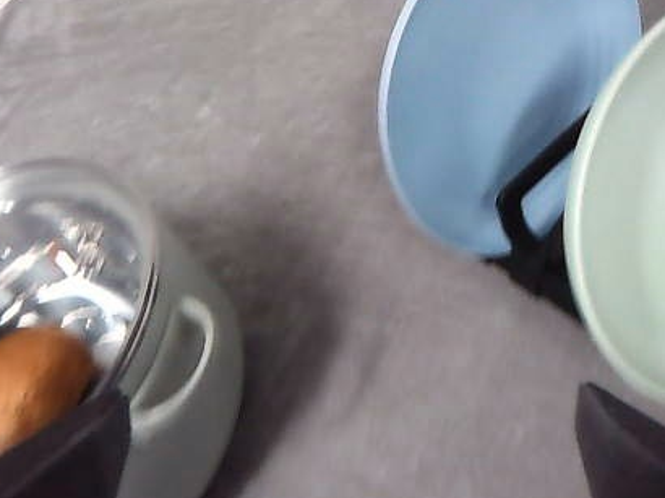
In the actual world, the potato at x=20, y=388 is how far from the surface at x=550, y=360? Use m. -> Roughly 0.315 m.
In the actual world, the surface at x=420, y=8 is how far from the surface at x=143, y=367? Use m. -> Roughly 0.239 m.
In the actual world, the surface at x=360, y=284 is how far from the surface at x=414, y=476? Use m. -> Roughly 0.145 m.
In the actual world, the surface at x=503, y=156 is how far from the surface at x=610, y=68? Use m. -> Roughly 0.092 m.
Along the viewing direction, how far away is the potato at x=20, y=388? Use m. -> Roughly 0.436 m.
